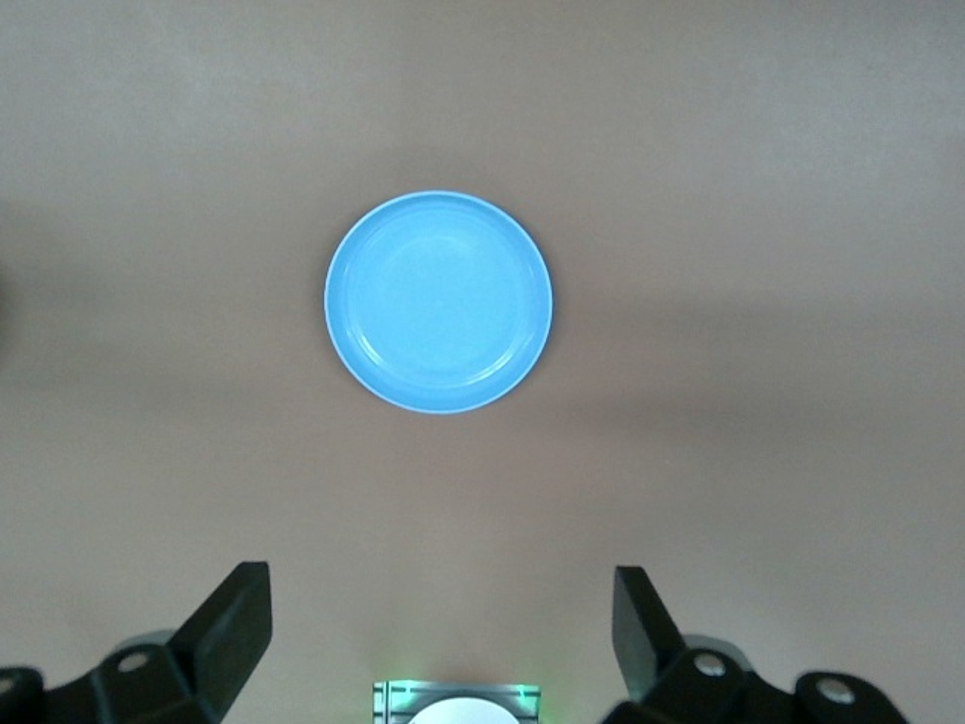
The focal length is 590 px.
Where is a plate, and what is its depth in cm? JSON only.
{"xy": [438, 285], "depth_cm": 51.9}
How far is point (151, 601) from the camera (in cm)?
63.0
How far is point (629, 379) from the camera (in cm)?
55.5
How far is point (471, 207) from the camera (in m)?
0.492
